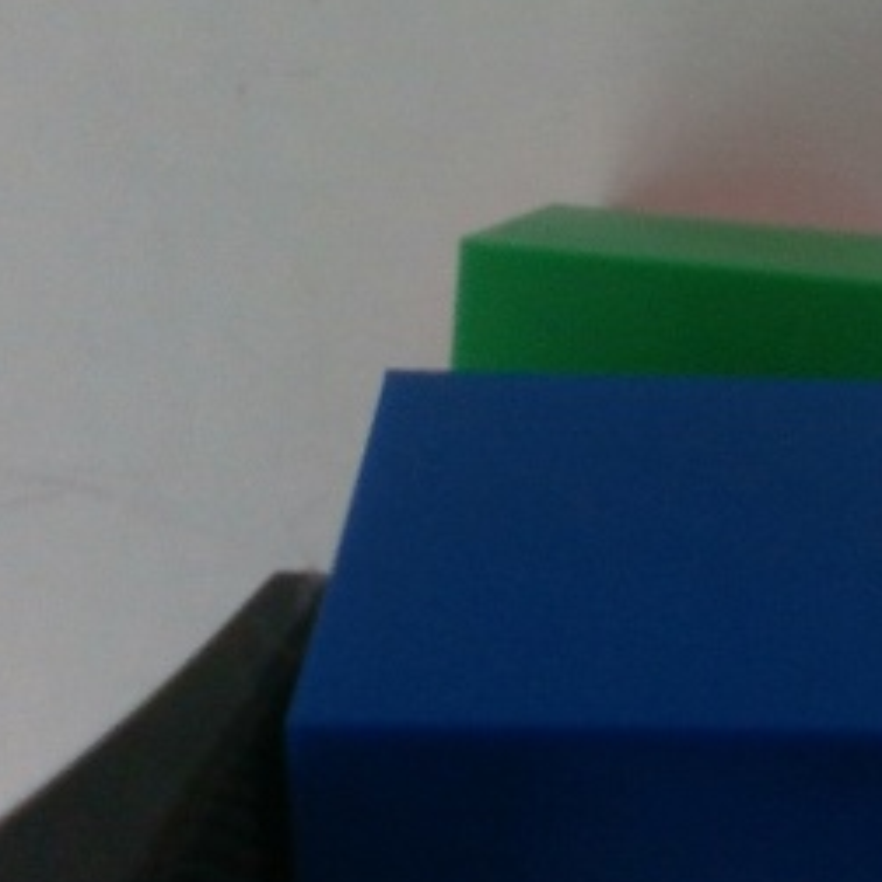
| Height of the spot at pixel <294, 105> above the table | 0.0 inches. |
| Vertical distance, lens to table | 9.7 inches. |
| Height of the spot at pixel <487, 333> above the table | 2.7 inches. |
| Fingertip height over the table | 5.2 inches. |
